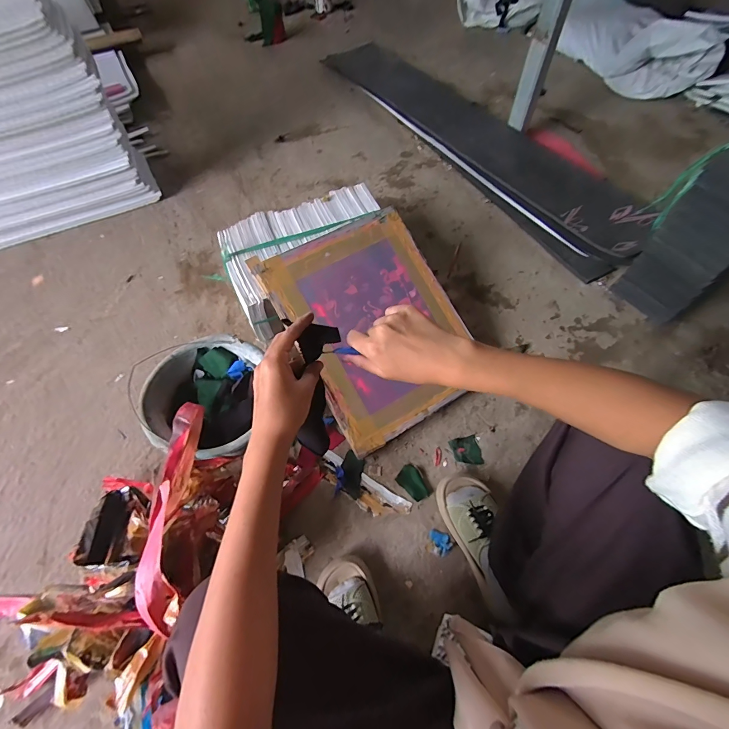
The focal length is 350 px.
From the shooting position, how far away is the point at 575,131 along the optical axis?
4.172 ft

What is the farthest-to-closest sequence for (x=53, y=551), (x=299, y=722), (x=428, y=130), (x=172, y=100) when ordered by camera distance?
(x=172, y=100)
(x=428, y=130)
(x=53, y=551)
(x=299, y=722)

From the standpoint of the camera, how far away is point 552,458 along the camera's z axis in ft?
1.26

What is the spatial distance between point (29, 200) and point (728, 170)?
1.69m

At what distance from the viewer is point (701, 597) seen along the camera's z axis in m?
0.19

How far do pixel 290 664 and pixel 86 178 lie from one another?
1.30 metres

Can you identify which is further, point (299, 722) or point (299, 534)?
point (299, 534)

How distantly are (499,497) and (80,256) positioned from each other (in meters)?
1.27

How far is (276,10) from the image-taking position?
1.66 m

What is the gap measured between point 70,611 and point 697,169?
1.30 metres

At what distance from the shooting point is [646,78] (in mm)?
1382

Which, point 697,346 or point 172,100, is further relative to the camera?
point 172,100

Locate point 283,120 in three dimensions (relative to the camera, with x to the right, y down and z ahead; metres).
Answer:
(-0.320, -0.966, 1.387)

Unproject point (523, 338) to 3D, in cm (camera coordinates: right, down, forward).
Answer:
(38.7, -6.5, 85.5)

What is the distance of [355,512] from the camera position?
677mm

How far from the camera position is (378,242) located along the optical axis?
2.502ft

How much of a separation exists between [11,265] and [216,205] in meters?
0.60

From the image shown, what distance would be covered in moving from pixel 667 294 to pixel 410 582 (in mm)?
860

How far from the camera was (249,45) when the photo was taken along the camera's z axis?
1.79 meters

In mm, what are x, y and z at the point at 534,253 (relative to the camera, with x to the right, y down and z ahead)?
(485, -316, 998)

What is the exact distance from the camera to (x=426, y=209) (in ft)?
3.58

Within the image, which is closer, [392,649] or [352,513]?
[392,649]

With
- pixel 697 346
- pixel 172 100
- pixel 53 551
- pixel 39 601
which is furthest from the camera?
pixel 172 100
